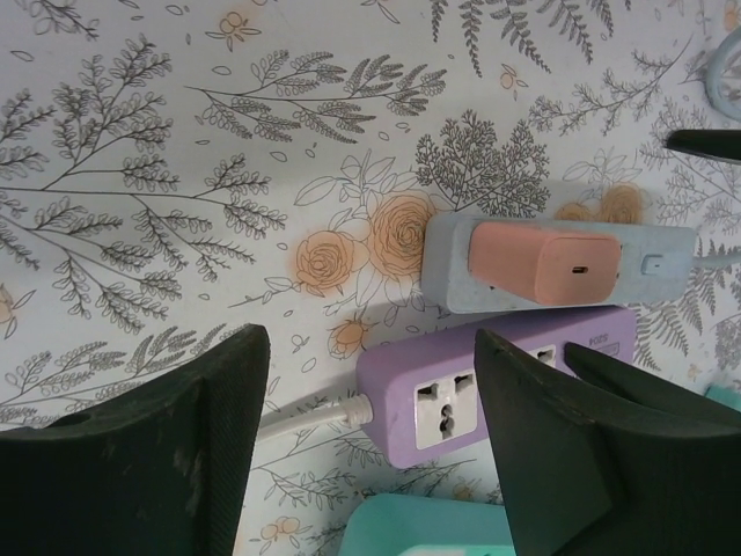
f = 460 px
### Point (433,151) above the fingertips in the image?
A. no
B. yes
B

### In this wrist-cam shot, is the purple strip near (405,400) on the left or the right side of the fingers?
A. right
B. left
A

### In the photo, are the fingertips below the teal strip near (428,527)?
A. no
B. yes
A

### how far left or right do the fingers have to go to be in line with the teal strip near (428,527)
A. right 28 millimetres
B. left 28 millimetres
A

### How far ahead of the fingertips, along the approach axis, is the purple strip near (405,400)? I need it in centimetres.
0.6 centimetres

